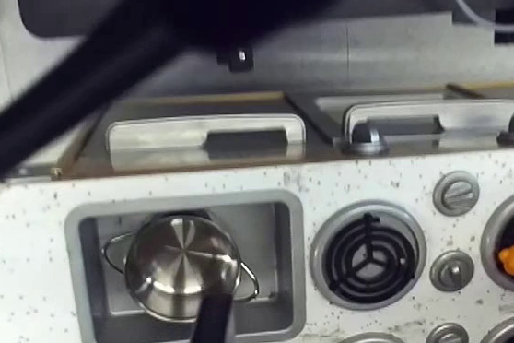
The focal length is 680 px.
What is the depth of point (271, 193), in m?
0.735
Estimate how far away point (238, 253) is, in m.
0.767
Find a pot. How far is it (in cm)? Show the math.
Location: (181, 266)
Edges: (130, 293), (235, 243)
Span in pixels = √((235 − 130)² + (293 − 243)²) = 116 px
Physical span ≈ 13.2 cm
Depth = focal length × physical span / span in pixels = 680 × 13.2 / 116 = 77.4 cm
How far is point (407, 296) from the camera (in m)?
0.797
